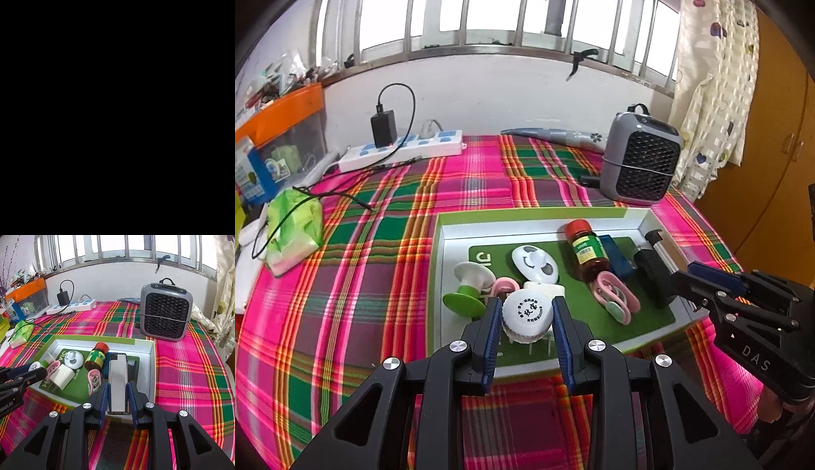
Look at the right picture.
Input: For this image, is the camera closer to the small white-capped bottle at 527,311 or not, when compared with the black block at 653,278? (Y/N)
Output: Y
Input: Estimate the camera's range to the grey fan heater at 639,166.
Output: 9.9 inches
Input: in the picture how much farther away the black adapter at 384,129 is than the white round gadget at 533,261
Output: 4.8 inches
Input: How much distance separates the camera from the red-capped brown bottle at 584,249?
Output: 7.4 inches
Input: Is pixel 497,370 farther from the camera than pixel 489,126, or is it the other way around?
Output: pixel 489,126
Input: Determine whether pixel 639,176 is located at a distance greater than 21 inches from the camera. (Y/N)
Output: N
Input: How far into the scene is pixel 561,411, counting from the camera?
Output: 4.8 inches
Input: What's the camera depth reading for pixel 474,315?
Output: 6.2 inches
